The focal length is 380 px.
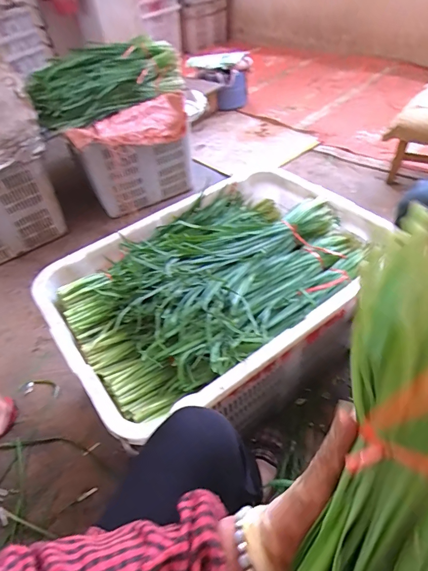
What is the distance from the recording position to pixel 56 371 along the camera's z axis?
3.373ft

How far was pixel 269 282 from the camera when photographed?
765 millimetres

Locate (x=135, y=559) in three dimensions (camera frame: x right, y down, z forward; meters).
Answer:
(-0.058, 0.204, 0.282)

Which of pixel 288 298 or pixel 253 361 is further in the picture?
pixel 288 298

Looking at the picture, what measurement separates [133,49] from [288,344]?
4.785ft

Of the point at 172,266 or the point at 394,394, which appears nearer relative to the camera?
the point at 394,394

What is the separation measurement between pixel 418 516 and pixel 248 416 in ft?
1.879

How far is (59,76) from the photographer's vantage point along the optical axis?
1.368 m

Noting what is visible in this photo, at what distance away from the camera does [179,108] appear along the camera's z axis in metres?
1.437

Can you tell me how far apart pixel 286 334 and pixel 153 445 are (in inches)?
11.20

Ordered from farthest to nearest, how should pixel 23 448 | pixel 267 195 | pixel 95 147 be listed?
pixel 95 147 > pixel 267 195 > pixel 23 448

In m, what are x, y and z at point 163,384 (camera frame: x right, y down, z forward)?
(-0.090, 0.176, 0.675)

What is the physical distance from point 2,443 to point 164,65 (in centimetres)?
142.9

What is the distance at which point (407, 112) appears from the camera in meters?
1.341

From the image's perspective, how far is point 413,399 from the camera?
212 millimetres

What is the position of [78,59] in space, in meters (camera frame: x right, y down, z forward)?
(-0.520, -0.865, 1.453)

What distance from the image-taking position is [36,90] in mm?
1392

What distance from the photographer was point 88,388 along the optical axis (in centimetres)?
58.3

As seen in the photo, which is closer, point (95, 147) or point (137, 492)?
point (137, 492)

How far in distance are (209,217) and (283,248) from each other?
0.224 metres

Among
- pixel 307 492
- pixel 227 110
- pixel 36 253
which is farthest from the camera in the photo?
pixel 227 110

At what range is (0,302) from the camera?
4.001 feet

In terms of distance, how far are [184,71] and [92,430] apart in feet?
8.106
